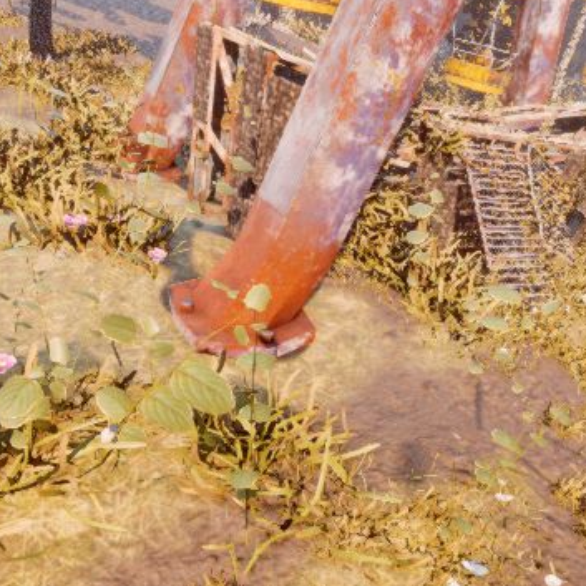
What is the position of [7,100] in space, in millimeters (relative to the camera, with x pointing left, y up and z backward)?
(8583, 5670, -17700)

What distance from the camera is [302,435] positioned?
6.15 meters

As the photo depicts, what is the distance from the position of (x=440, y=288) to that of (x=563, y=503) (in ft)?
15.1

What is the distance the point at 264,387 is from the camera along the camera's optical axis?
8.23 metres

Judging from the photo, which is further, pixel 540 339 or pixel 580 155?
pixel 580 155

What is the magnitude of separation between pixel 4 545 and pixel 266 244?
5.42m

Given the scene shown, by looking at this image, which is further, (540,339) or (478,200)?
(478,200)

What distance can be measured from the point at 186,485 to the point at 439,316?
648 centimetres

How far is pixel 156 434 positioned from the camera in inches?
249

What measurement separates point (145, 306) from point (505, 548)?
6727 mm

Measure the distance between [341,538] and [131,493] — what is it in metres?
2.38

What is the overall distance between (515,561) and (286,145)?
691cm

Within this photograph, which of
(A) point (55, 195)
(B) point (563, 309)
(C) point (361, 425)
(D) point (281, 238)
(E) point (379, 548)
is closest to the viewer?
(E) point (379, 548)

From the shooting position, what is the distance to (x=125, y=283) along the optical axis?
31.8ft

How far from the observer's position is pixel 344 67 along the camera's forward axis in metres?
8.23

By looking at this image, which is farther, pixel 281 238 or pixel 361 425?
pixel 281 238

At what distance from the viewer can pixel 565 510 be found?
21.8ft

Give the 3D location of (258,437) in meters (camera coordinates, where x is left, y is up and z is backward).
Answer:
(0.40, -1.74, -6.17)

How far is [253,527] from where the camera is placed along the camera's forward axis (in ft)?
17.5

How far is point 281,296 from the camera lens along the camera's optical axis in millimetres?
8813

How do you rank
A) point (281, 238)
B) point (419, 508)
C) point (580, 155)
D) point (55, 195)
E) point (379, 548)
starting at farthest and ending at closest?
point (580, 155), point (55, 195), point (281, 238), point (419, 508), point (379, 548)

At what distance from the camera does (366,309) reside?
10723 mm

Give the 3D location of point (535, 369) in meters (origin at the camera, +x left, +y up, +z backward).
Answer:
(-4.59, -1.47, -9.62)
